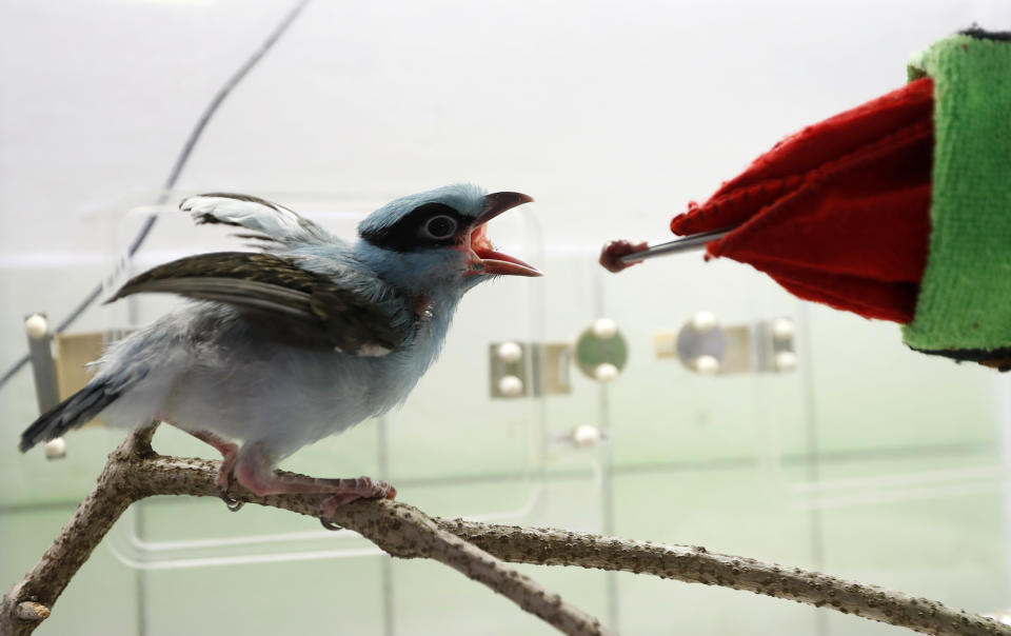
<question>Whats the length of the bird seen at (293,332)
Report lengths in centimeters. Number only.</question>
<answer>16.7</answer>
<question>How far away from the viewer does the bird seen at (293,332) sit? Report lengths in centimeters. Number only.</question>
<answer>30.4</answer>
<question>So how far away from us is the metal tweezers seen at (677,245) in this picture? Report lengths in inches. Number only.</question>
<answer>11.5</answer>
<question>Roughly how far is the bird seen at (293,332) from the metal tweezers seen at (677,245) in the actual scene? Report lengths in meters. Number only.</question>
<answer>0.111</answer>
